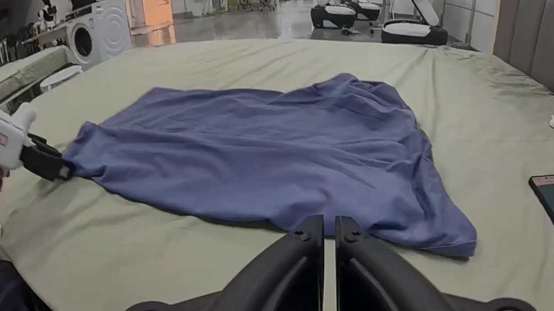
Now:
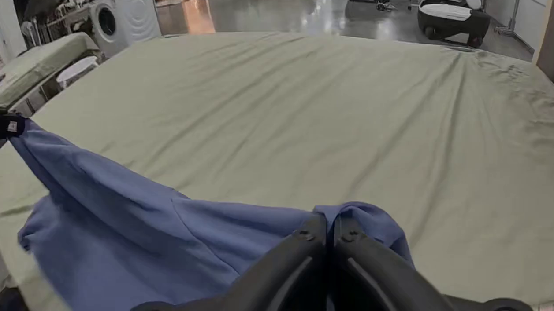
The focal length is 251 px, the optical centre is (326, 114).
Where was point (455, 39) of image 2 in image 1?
hidden
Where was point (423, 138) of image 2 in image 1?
[415, 91]
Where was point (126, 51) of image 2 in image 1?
[112, 59]
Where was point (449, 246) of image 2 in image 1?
[458, 141]
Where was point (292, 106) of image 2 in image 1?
[304, 79]
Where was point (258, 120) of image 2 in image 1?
[279, 87]
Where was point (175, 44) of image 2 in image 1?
[169, 50]
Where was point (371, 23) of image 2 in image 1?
hidden
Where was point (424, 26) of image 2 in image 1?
hidden
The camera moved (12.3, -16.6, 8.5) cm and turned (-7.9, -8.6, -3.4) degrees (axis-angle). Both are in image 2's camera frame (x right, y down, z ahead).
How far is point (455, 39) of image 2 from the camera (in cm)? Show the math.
Match in image 1: hidden, so can't triangulate
Depth ≈ 222.6 cm
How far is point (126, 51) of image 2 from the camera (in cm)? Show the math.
Match in image 1: (112, 59)
Lens distortion: too large to triangulate
Depth ≈ 101.4 cm
